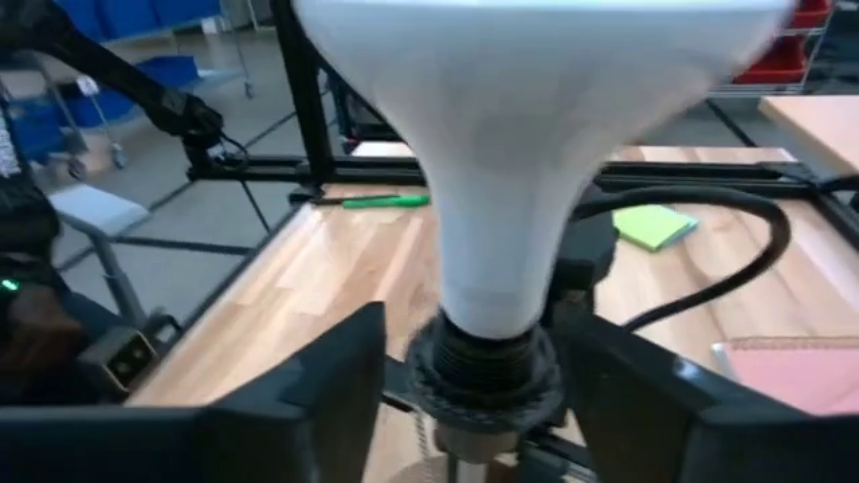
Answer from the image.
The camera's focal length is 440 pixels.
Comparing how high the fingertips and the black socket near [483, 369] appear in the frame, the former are higher.
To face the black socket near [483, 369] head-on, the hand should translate 7mm to the right and 37mm down.
